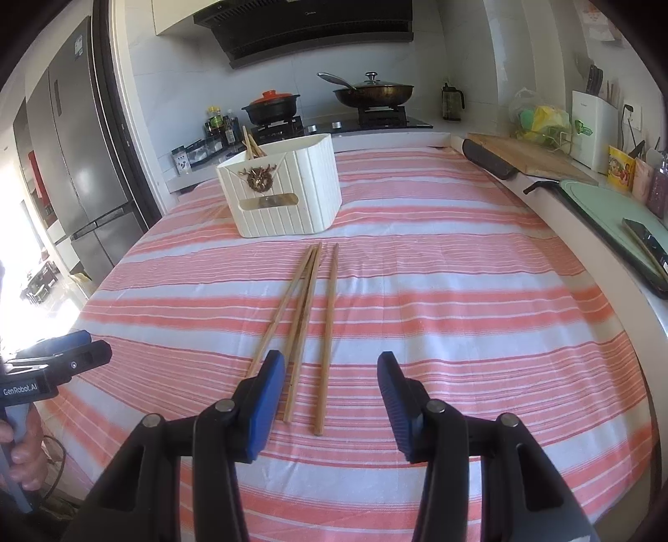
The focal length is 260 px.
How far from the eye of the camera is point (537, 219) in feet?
1.009

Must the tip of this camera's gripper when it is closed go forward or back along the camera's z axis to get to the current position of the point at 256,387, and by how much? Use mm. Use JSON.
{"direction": "back", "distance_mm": 41}

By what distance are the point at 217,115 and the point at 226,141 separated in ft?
0.515

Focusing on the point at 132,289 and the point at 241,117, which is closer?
the point at 132,289

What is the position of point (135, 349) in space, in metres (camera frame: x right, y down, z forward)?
(-0.243, 0.076, 0.247)

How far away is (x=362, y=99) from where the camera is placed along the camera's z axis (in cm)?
74.0

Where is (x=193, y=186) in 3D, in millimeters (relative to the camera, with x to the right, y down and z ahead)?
(-510, -385, 811)

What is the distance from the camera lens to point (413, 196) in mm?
401

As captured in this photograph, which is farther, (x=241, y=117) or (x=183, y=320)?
(x=241, y=117)

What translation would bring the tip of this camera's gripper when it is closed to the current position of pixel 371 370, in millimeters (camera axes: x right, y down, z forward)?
(32, 28, 65)

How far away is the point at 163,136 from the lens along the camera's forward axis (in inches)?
28.75

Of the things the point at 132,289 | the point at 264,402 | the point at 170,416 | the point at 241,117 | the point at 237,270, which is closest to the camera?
the point at 264,402

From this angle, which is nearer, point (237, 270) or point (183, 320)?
point (183, 320)

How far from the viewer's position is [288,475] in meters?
0.137

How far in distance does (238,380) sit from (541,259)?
0.371 meters

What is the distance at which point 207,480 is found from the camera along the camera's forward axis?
0.146 feet

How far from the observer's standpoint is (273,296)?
0.279 metres

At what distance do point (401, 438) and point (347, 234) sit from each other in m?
0.300

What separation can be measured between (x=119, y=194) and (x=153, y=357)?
982mm

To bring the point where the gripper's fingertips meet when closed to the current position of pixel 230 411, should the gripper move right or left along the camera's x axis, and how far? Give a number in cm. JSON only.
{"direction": "left", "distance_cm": 3.4}

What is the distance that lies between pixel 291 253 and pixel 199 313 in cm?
14.1

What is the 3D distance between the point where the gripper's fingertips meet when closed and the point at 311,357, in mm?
87

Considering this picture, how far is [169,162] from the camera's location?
0.790 metres

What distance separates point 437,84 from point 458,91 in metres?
0.172

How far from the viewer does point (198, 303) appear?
0.292 meters

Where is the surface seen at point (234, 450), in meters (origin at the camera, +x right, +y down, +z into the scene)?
(-0.029, 0.049, 0.062)

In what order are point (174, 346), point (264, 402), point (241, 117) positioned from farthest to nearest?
point (241, 117), point (174, 346), point (264, 402)
